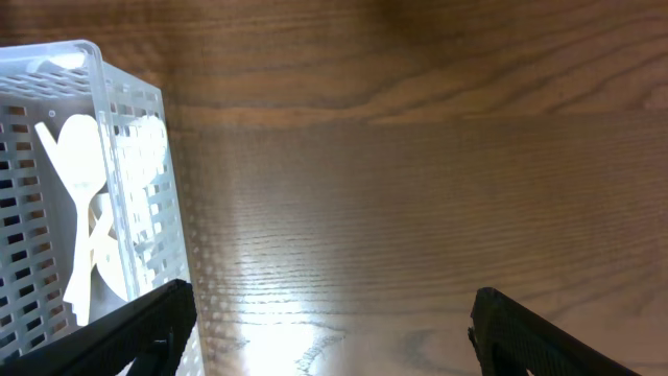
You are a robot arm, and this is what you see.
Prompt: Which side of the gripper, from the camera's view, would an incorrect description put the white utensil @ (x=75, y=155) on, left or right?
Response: right

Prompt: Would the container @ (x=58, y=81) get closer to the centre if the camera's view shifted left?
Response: yes

